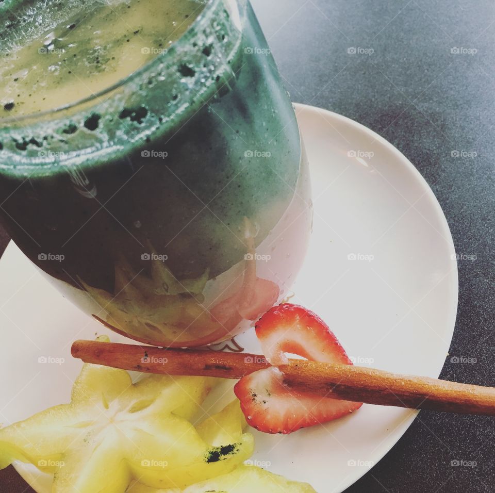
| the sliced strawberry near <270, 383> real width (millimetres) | 37 |
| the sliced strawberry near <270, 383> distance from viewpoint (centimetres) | 24.5 |
